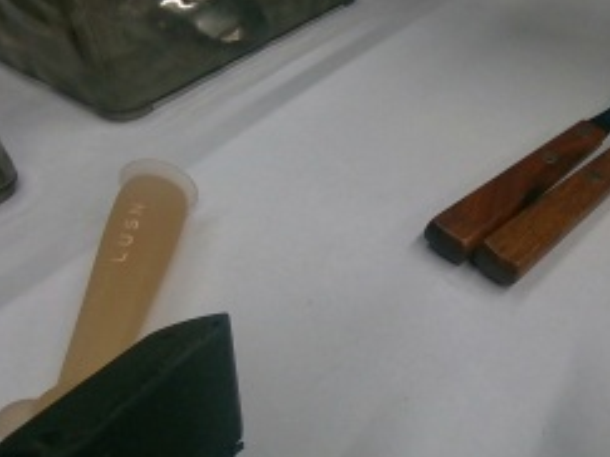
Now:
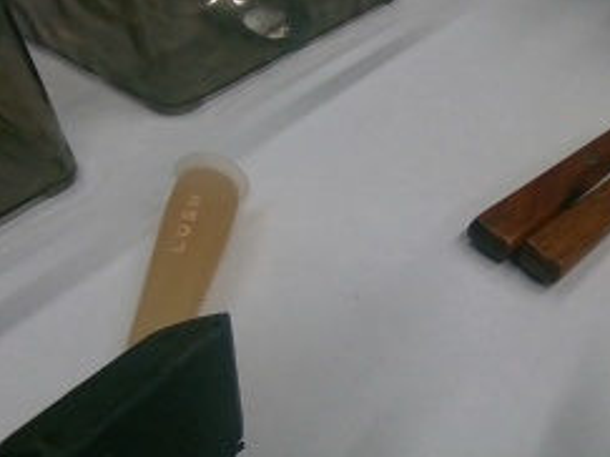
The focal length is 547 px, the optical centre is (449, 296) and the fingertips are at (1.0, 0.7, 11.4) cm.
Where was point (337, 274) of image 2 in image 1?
[290, 281]
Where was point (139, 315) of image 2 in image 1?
[78, 329]
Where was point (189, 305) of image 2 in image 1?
[133, 315]
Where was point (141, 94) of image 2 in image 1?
[87, 100]
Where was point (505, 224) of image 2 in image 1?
[462, 226]
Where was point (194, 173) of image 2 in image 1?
[138, 181]
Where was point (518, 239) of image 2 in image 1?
[475, 241]
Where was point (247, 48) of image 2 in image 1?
[199, 52]
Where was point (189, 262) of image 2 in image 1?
[132, 272]
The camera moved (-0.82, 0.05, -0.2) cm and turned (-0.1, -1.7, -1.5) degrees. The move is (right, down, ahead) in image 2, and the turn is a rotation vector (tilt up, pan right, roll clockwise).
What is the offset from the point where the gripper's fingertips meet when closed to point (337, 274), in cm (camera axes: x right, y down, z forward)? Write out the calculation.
In image 1: (290, 281)
Lens distortion: small
Corrected for the turn = (290, 281) rotated by (0.1, 1.7, 1.5) degrees = (308, 276)
Disparity in x = 308 - 337 = -29 px
Pixels from centre = 308 - 449 = -141 px
Depth = (focal length * move right - pixels from centre * move ahead) / disparity = (547 * (-0.82) - (-141) * (-0.2)) / (-29) = (-448.54 - 28.2) / (-29) = -476.74 / (-29) = 16.4 cm
Right of the camera = (x - centre x) * depth / focal length = (337 - 449) * 16.4 / 547 = -3.4 cm
Down from the camera = (y - centre y) * depth / focal length = (274 - 296) * 16.4 / 547 = -0.7 cm
From the fingertips = (right, down, depth) - fingertips = (-3.4, -0.7, 16.4) - (1.0, 0.7, 11.4) = (-4.4, -1.4, 5.0) cm
If I closed now, would that point be between the fingertips? no
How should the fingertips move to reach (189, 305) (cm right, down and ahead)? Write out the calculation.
In image 1: (133, 315)
Lens distortion: small
Corrected for the turn = (133, 315) rotated by (0.1, 1.7, 1.5) degrees = (154, 306)
Disparity in x = 154 - 189 = -35 px
Pixels from centre = 154 - 449 = -295 px
Depth = (focal length * move right - pixels from centre * move ahead) / disparity = (547 * (-0.82) - (-295) * (-0.2)) / (-35) = (-448.54 - 59) / (-35) = -507.54 / (-35) = 14.5 cm
Right of the camera = (x - centre x) * depth / focal length = (189 - 449) * 14.5 / 547 = -6.9 cm
Down from the camera = (y - centre y) * depth / focal length = (305 - 296) * 14.5 / 547 = 0.2 cm
From the fingertips = (right, down, depth) - fingertips = (-6.9, 0.2, 14.5) - (1.0, 0.7, 11.4) = (-7.9, -0.5, 3.1) cm
If I closed now, would that point be between the fingertips? no
